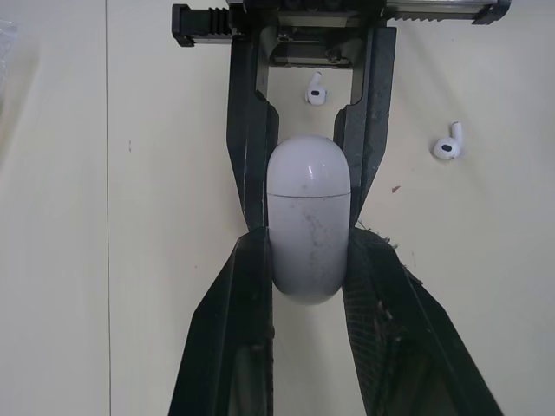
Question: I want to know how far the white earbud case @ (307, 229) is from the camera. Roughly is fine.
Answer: 8cm

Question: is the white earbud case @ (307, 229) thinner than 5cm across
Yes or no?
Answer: Yes

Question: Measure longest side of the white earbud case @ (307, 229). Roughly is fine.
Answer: 4cm

